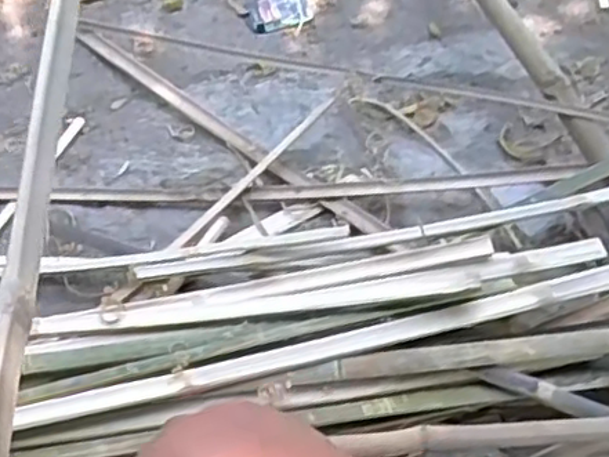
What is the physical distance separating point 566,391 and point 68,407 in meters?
0.527

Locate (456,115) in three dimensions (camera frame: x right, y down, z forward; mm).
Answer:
(229, -169, 1270)

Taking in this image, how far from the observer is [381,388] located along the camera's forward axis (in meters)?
0.852

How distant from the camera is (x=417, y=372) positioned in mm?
855

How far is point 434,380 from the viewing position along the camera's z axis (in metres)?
0.857

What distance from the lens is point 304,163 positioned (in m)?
1.159

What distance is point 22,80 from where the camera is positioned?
1.310 metres

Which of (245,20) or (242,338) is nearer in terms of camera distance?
(242,338)

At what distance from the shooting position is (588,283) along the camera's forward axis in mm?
936

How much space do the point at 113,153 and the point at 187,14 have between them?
355mm

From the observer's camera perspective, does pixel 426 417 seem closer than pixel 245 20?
Yes

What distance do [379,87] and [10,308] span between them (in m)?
0.972

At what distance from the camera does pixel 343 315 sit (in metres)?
0.900

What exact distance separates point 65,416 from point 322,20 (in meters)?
0.870

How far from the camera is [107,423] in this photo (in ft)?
2.744

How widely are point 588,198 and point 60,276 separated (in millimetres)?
680

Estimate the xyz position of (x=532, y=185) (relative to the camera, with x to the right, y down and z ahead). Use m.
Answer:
(0.306, -0.054, 1.126)

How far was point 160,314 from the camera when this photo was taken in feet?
3.020

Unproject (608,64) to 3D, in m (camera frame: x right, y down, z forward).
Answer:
(0.479, -0.256, 1.354)
